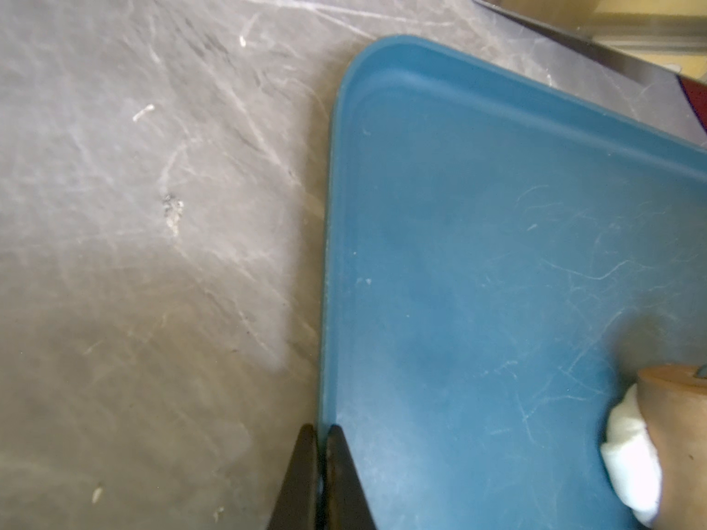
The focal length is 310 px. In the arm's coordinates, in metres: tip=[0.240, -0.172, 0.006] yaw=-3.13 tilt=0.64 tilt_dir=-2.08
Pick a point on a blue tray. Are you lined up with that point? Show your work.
Blue tray: at (539, 236)
Where the gripper would land if it went straight down: (313, 438)
Offset right in the picture ≈ 0.104 m
Offset up in the picture ≈ 0.066 m
Picture right, in the arm's axes = (cos(yaw), sin(yaw)) = (cos(-3.13), sin(-3.13)) = (-1.000, -0.012)
Picture up, in the arm's axes = (-sin(yaw), cos(yaw)) = (0.012, -1.000)
Move = offset right × picture right + offset up × picture up = 0.104 × (-1.000, -0.012) + 0.066 × (0.012, -1.000) = (-0.103, -0.067) m
New position = tip + move = (0.240, -0.172) + (-0.103, -0.067) = (0.137, -0.239) m
Length of the move = √((-0.103)² + (-0.067)²) = 0.123 m
Lined up (within 0.02 m)? 0.123 ≥ 0.02, so no
